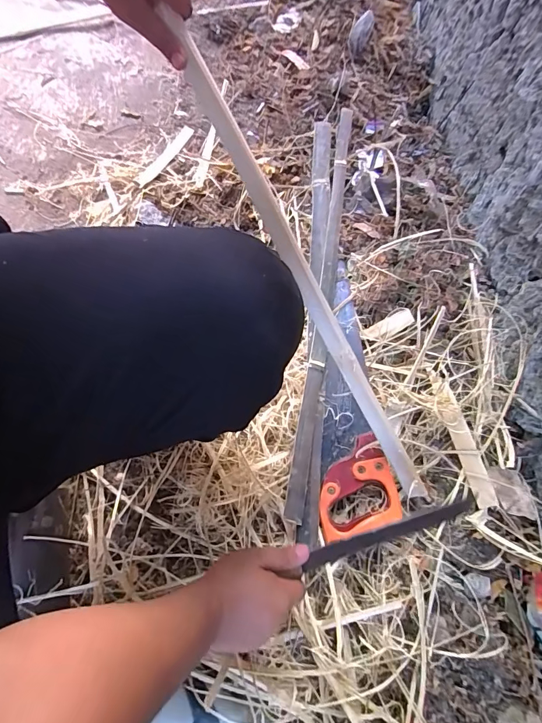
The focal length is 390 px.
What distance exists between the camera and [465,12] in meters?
0.847

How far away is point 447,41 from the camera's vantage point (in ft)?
3.056

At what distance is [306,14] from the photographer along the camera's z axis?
1038mm

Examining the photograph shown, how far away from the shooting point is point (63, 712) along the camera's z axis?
0.670 ft

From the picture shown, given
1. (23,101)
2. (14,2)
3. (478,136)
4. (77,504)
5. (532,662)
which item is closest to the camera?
(532,662)

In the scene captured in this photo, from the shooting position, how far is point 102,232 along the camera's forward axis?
310 millimetres

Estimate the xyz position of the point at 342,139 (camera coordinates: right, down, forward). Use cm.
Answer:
(15.9, -49.6, 86.2)

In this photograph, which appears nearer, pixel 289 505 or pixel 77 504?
pixel 289 505

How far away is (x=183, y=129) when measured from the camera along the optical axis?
91.4cm

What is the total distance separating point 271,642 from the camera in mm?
507

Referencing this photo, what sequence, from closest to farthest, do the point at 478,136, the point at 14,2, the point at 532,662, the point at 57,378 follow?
the point at 57,378 → the point at 532,662 → the point at 478,136 → the point at 14,2

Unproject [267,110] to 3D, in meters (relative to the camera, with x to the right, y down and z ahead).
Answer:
(-0.008, -0.606, 0.934)

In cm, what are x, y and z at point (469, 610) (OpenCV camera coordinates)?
(26.2, 32.9, 51.1)

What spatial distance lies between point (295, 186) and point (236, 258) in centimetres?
61.5

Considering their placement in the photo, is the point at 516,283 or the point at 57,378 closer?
the point at 57,378

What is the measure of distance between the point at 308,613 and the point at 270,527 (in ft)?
0.381

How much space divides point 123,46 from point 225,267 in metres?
1.100

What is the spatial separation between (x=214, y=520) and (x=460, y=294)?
54.6 cm

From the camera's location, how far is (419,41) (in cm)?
100.2

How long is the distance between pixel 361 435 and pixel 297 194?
0.531m

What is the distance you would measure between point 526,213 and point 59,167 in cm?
90.9

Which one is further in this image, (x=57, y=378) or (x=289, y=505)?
(x=289, y=505)

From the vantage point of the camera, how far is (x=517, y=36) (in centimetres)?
66.4
